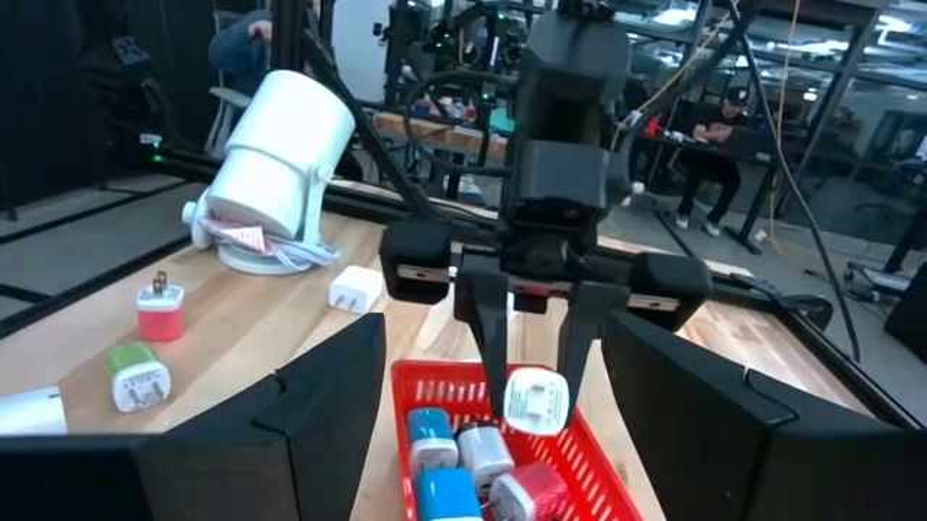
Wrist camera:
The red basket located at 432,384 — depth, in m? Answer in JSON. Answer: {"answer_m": 0.314}
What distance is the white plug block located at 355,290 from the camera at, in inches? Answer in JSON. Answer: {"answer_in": 17.5}
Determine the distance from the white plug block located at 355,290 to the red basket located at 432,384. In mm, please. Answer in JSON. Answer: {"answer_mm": 162}
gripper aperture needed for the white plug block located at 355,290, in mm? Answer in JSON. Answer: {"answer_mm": 48}
